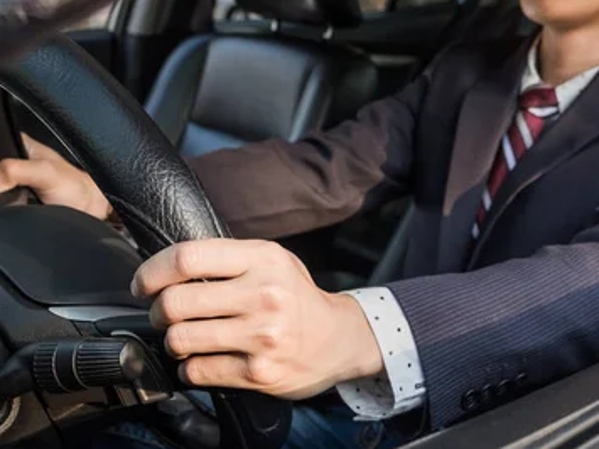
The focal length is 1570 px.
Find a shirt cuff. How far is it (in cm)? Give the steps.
Position in the image: (395, 357)
Endpoints: (385, 289), (387, 417)
Apparent size = sqrt((387 - 385)^2 + (417 - 289)^2) = 128 px
True size ≈ 11.0 cm
Depth = focal length * true size / apparent size = 1570 * 11.0 / 128 = 134.9 cm
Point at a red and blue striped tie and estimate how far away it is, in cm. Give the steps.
Position in the image: (518, 142)
Endpoints: (473, 237), (547, 86)
Apparent size = sqrt((547 - 473)^2 + (237 - 86)^2) = 168 px
True size ≈ 20.0 cm
Depth = focal length * true size / apparent size = 1570 * 20.0 / 168 = 186.9 cm
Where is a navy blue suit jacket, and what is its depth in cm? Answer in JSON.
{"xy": [552, 213], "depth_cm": 173.7}
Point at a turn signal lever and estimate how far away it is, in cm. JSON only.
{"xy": [59, 370], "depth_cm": 116.0}
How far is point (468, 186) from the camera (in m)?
1.86
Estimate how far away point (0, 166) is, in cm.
153.3
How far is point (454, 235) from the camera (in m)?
1.85
